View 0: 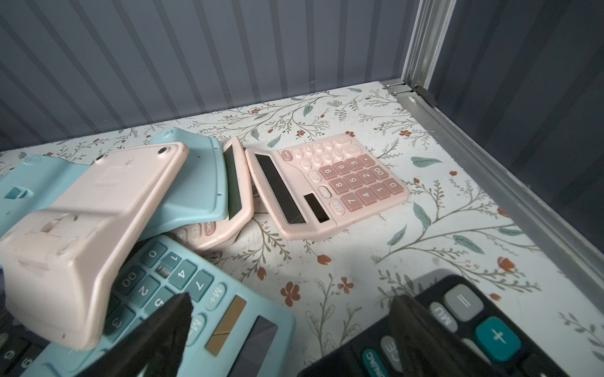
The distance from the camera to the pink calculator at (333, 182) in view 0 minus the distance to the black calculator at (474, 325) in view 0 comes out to 8 cm.
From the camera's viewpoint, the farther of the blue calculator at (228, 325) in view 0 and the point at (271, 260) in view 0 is the point at (271, 260) in view 0.
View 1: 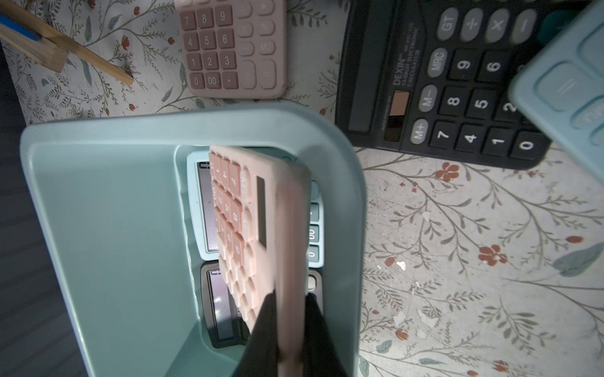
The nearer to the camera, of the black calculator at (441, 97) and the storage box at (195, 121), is the storage box.
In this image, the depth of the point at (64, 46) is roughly 22 cm.
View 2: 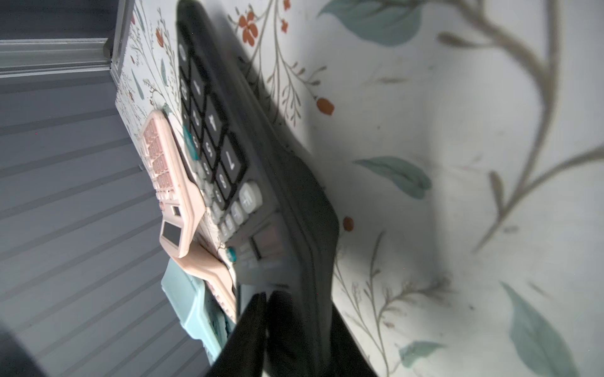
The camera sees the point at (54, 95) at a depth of 36 cm.
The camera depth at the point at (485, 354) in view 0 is 13 cm.
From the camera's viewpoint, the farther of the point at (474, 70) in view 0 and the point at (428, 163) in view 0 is the point at (474, 70) in view 0.
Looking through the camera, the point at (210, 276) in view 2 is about 26 cm away.
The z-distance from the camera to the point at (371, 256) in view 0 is 19 cm.
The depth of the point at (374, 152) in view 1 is 20 cm.
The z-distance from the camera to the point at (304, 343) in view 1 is 7 cm.
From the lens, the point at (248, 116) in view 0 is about 37 cm away.
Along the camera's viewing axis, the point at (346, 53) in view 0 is 38 cm out.
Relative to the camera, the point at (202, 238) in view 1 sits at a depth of 23 cm.
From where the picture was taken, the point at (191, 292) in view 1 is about 27 cm away.
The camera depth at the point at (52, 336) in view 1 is 48 cm.
